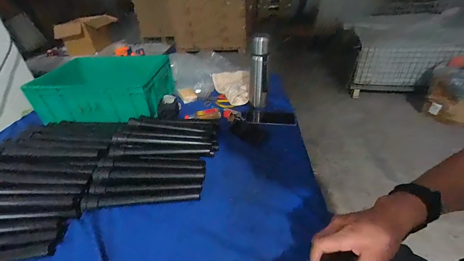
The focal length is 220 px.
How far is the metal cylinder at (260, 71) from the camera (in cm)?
76.5
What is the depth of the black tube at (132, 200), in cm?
49.0
